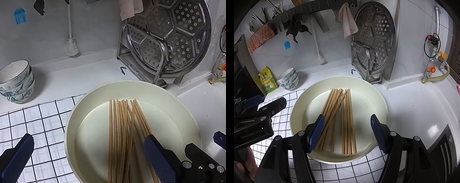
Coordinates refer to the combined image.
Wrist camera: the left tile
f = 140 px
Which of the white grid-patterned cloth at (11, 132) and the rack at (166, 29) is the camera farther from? The rack
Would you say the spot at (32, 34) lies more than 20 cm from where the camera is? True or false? True
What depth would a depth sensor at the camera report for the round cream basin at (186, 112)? 30.2 cm
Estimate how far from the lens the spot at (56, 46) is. 40.8 cm
